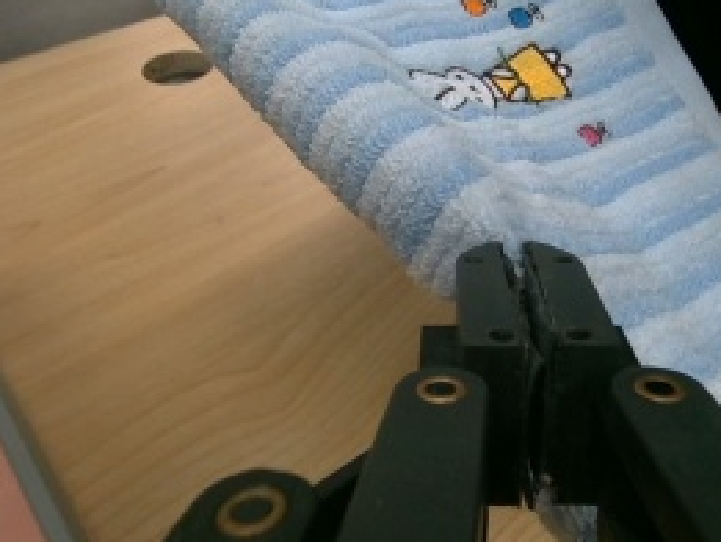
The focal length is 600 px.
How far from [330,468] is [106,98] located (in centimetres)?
31.6

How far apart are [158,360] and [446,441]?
244 mm

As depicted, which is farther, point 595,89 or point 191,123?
point 191,123

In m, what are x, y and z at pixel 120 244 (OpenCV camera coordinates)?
(-0.124, -0.014, 0.335)

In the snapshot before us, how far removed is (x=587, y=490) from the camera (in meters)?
0.079

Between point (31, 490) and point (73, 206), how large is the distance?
0.790 feet

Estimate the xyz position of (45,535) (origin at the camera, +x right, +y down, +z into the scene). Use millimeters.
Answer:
(-68, 58, 143)

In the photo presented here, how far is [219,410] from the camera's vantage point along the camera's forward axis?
26.4 cm

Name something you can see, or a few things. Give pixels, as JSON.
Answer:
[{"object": "white rabbit", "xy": [457, 89]}]

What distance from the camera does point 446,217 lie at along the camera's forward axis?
12.5 centimetres

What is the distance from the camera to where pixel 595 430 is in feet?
0.250

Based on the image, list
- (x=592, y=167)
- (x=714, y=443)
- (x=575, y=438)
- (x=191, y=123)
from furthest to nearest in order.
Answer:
(x=191, y=123) → (x=592, y=167) → (x=575, y=438) → (x=714, y=443)

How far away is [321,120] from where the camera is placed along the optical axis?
142mm

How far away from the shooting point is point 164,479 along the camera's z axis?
0.809ft

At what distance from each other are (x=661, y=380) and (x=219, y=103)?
397 millimetres

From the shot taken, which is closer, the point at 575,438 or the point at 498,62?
the point at 575,438

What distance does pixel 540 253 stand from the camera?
10.6cm

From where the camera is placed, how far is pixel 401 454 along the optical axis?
0.060 metres
